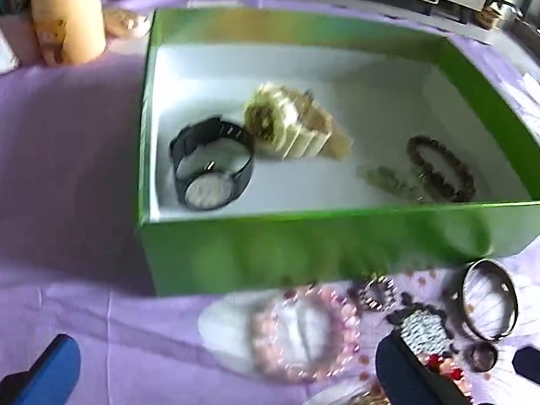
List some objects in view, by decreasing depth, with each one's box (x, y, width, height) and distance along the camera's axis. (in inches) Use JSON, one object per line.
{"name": "dark bead bracelet", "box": [407, 135, 69, 68], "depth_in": 10.0}
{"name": "black wristwatch", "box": [170, 117, 84, 94], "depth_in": 8.5}
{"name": "silver bangle", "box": [453, 259, 66, 85], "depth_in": 8.4}
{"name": "small bead ring", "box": [356, 275, 41, 37], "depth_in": 8.0}
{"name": "pink bead bracelet", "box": [252, 285, 107, 97], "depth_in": 7.4}

